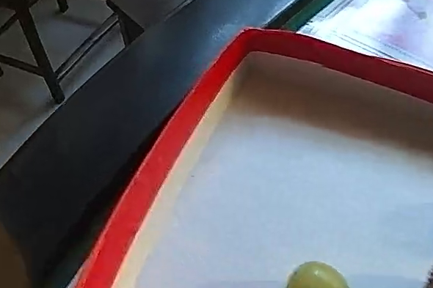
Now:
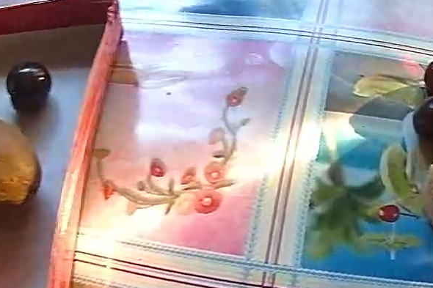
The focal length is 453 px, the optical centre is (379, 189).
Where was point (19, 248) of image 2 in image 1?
out of view
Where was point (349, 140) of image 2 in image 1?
out of view
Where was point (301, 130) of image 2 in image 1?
out of view
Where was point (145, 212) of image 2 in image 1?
out of view
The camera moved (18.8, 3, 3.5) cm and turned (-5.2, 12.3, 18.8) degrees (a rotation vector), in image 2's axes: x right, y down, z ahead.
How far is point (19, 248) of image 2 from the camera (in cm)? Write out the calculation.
In image 1: out of view, so can't triangulate
Estimated depth ≈ 14.3 cm
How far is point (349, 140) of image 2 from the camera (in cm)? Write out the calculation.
In image 1: out of view, so can't triangulate
Estimated depth ≈ 20.7 cm
